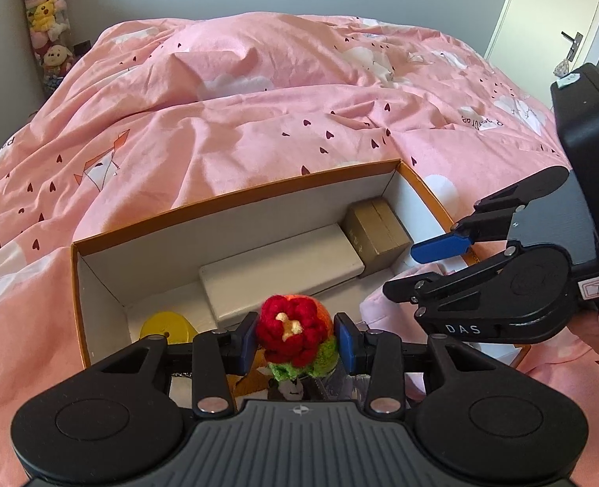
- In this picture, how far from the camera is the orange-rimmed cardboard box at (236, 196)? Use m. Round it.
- 0.20 metres.
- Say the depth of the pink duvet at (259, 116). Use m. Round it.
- 0.42 metres.
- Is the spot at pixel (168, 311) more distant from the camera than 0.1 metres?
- Yes.
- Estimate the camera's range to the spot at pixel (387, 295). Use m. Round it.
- 0.20 metres.
